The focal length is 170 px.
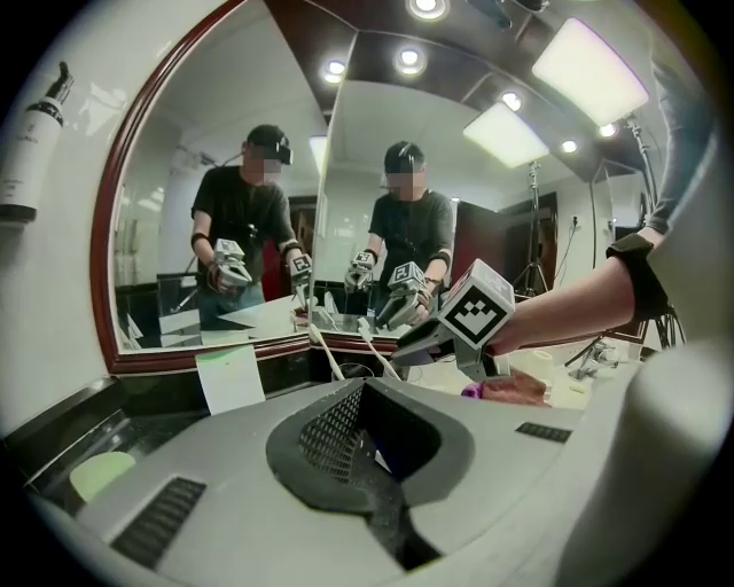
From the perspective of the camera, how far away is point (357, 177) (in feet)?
5.38

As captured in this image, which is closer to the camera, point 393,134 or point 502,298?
point 502,298

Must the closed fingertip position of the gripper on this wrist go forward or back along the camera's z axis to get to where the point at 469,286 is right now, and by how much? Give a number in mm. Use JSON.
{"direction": "forward", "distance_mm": 62}

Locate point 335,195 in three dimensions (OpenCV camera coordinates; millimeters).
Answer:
(-283, -1006, 1657)

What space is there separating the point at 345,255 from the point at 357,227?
12.28 inches

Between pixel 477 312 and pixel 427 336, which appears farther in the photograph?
pixel 427 336

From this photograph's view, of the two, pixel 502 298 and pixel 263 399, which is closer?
pixel 502 298

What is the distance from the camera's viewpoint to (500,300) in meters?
0.16

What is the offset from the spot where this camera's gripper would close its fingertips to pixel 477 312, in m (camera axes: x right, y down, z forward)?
(0.121, -0.030, 0.062)

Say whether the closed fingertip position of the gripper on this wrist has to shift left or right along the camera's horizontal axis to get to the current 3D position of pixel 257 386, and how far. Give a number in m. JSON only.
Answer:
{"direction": "left", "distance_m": 0.183}

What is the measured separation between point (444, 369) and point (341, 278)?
1.52 meters

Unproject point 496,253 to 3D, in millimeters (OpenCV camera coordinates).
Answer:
(1577, -448, 1726)

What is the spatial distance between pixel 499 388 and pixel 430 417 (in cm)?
30.4

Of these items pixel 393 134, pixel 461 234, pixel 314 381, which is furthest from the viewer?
pixel 461 234

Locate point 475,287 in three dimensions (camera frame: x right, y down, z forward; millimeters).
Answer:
(123, -5, 169)

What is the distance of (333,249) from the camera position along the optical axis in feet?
5.75

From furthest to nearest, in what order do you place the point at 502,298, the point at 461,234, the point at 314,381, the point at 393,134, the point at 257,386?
1. the point at 461,234
2. the point at 393,134
3. the point at 314,381
4. the point at 257,386
5. the point at 502,298

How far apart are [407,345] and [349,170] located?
6.396 feet

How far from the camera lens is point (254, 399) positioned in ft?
0.76

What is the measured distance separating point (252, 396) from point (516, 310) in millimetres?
404

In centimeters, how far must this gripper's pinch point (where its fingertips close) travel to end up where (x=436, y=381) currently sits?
37.5

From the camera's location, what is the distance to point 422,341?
0.24 metres

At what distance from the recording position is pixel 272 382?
311mm

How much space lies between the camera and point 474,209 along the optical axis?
163.7 cm

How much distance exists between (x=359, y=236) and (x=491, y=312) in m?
1.70

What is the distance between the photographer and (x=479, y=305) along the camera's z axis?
170 millimetres

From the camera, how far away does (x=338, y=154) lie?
4.599ft
